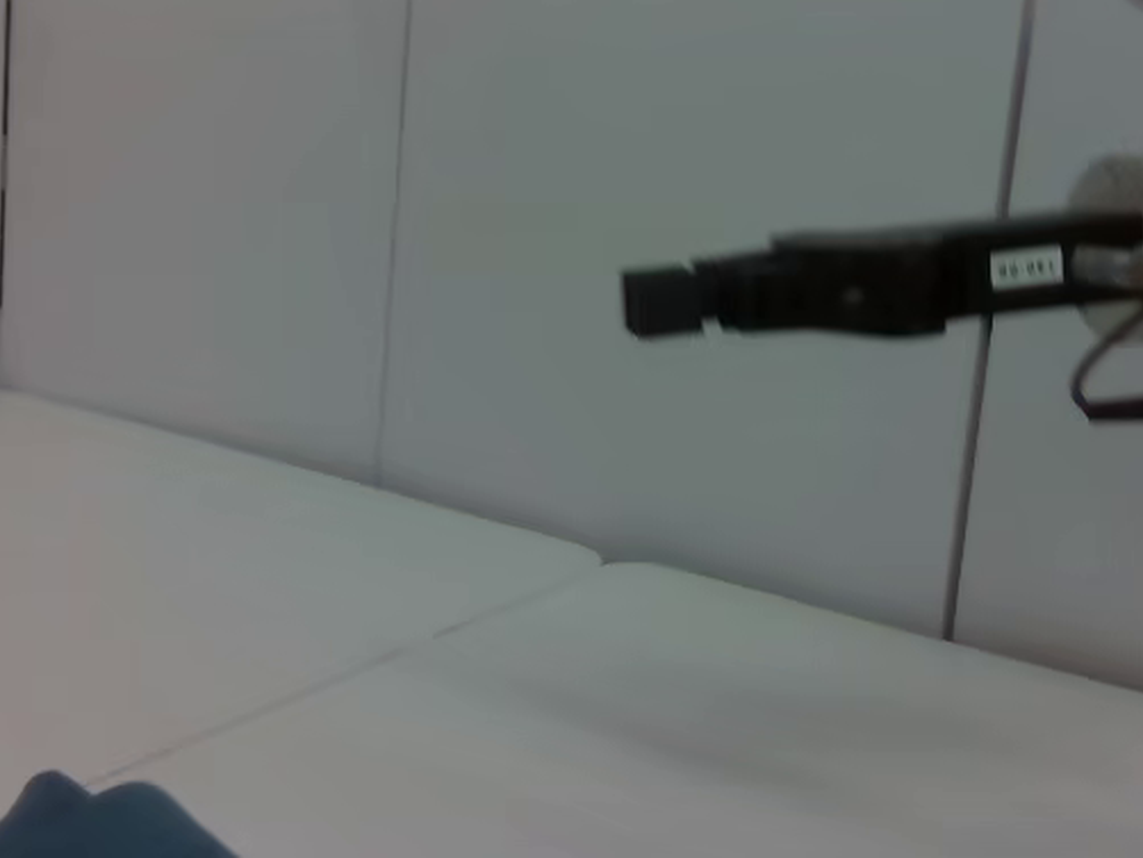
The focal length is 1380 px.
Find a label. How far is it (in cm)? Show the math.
Pixel: (1030, 267)
Edges: (992, 272), (1062, 264)
Size in pixels = √((1062 − 992)² + (272 − 264)²) = 70 px
Physical size ≈ 2.1 cm
Distance = focal length × physical size ÷ size in pixels = 1380 × 2.1 ÷ 70 = 41.4 cm
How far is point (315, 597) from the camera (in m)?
0.721
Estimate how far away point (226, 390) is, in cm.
103.0
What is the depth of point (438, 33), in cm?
90.6
